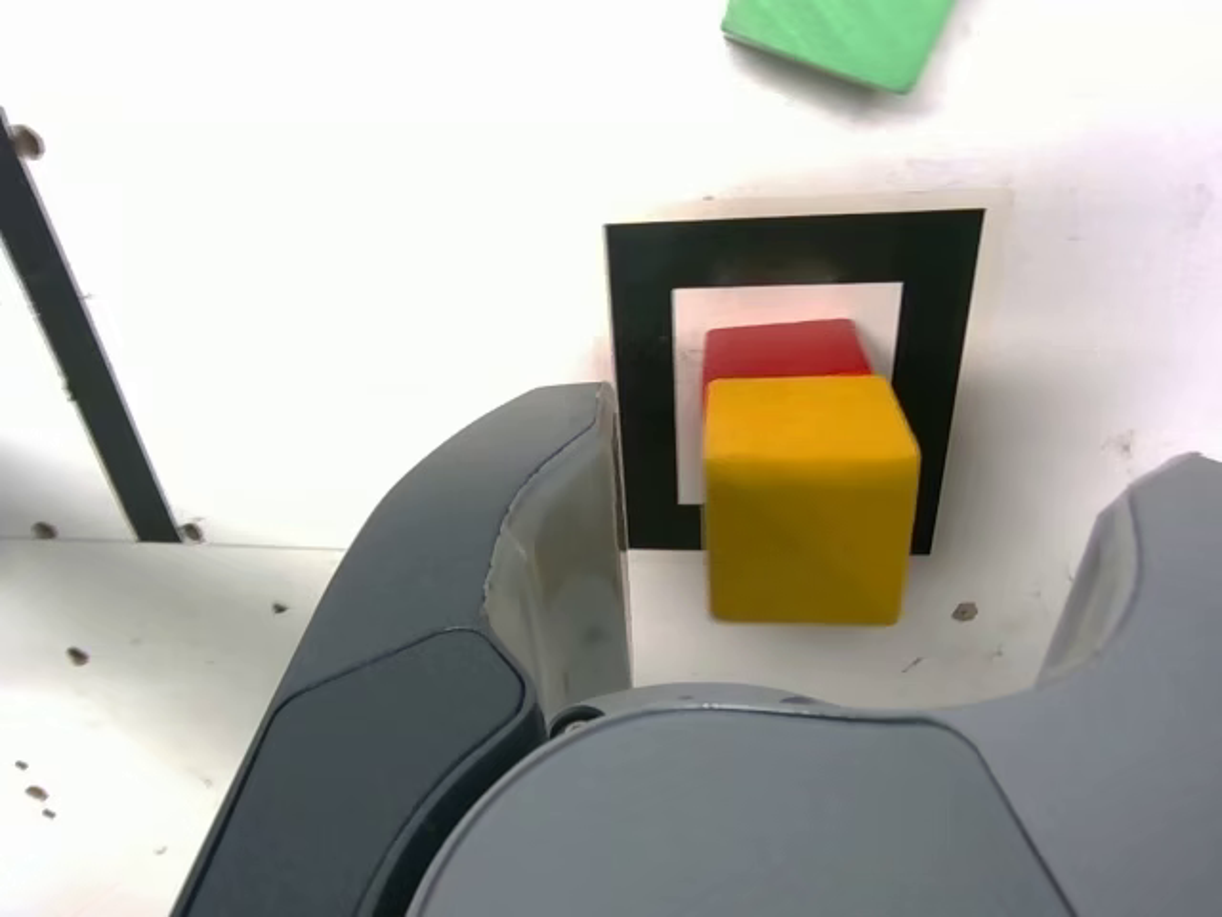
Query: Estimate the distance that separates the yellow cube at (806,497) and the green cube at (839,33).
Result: 9 cm
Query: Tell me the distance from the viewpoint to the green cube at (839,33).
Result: 14 cm
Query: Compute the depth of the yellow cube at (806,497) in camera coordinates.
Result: 15 cm
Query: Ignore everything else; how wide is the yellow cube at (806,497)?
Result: 4 cm
